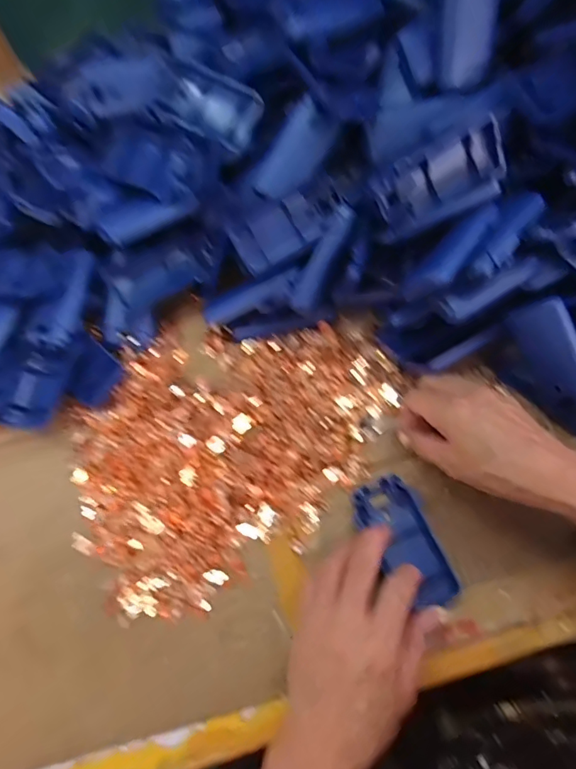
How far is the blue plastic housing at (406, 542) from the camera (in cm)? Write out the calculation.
Edges: (379, 478), (444, 607)
Real size ≈ 10.6 cm
Size in pixels = √((444 - 379)² + (607 - 478)²) = 144 px
Focal length ≈ 490 px
Distance from the camera = focal length · real size / size in pixels = 490 · 10.6 / 144 = 36.1 cm
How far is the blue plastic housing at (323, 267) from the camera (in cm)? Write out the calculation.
Edges: (347, 204), (299, 314)
Real size ≈ 9.7 cm
Size in pixels = √((347 - 299)² + (314 - 204)²) = 120 px
Distance from the camera = focal length · real size / size in pixels = 490 · 9.7 / 120 = 39.6 cm
